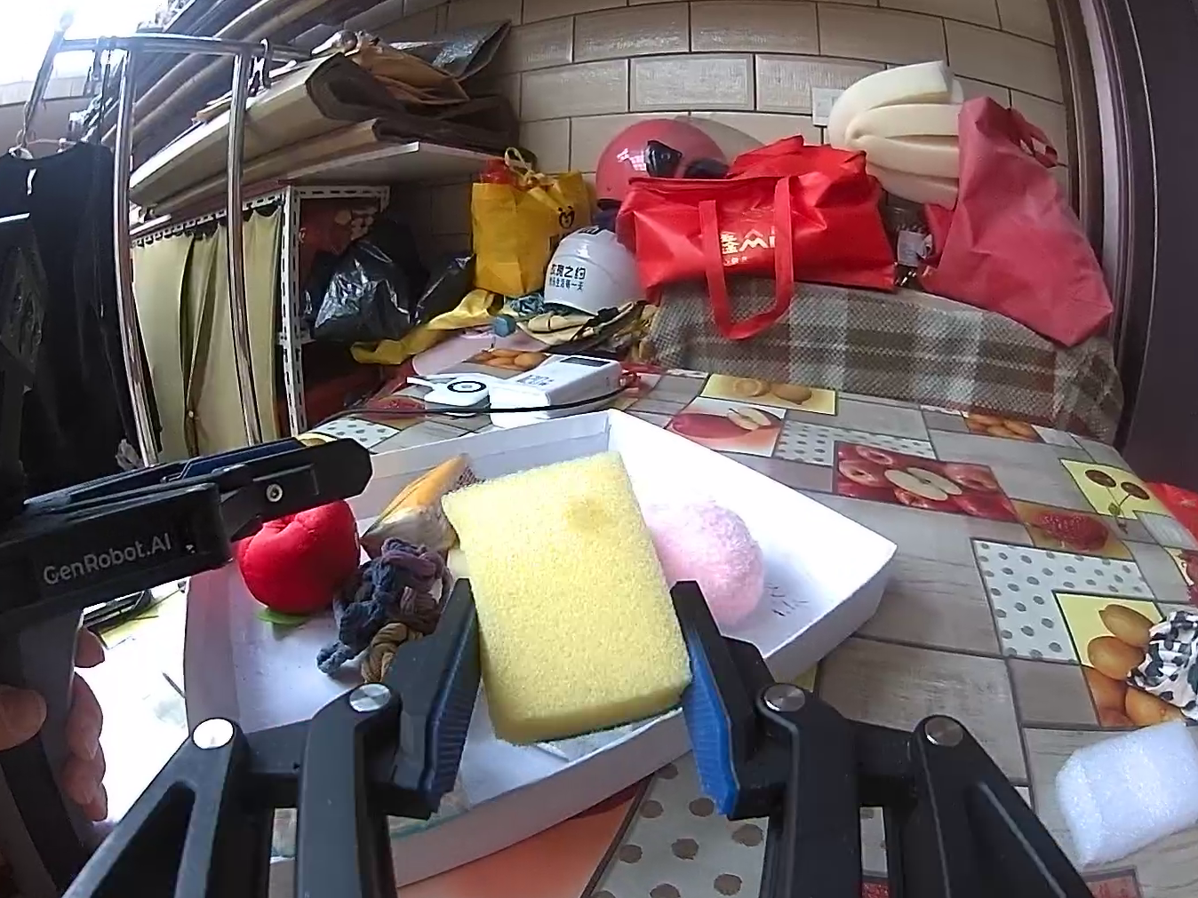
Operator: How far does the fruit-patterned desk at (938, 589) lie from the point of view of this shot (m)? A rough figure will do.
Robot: That's 0.26 meters.
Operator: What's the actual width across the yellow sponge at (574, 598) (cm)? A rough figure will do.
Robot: Probably around 4 centimeters.
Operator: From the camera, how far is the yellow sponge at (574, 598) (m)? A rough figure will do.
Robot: Estimated at 0.11 meters.
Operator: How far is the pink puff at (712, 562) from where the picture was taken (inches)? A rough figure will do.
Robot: It's about 9 inches away.
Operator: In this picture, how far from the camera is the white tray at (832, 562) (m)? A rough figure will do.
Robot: 0.26 meters from the camera.
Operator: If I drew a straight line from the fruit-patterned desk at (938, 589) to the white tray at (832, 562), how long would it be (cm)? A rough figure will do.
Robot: I'd say 8 centimeters.
